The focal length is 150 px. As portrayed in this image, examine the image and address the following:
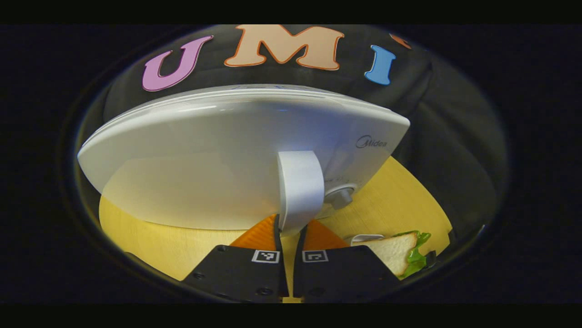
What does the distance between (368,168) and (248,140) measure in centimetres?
12.4

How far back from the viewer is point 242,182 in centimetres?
11.1

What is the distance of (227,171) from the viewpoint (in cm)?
9.9

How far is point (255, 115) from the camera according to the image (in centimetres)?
7.3

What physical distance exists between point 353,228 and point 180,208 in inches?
12.01

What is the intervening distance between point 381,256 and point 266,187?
211 mm

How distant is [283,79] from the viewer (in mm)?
358

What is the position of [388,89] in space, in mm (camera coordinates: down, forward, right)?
(-343, 399, 381)

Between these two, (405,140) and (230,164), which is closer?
(230,164)

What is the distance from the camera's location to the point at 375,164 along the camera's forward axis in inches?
5.38

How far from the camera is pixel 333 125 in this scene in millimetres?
88

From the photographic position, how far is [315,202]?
85 millimetres

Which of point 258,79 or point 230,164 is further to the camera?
point 258,79

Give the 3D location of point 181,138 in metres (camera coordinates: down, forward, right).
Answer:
(-0.020, 0.072, -0.071)

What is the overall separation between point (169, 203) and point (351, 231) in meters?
0.31

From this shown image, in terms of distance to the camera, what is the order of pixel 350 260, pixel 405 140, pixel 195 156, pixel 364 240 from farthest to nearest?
pixel 405 140 → pixel 364 240 → pixel 195 156 → pixel 350 260

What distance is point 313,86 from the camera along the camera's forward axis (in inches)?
15.41

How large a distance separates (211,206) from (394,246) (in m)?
0.27

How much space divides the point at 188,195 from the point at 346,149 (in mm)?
152

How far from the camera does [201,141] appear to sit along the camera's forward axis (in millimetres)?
78

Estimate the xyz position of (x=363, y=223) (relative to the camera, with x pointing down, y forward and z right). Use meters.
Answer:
(0.142, 0.265, 0.158)

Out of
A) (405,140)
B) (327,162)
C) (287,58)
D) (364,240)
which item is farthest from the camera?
(405,140)

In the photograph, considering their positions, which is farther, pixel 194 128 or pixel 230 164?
pixel 230 164
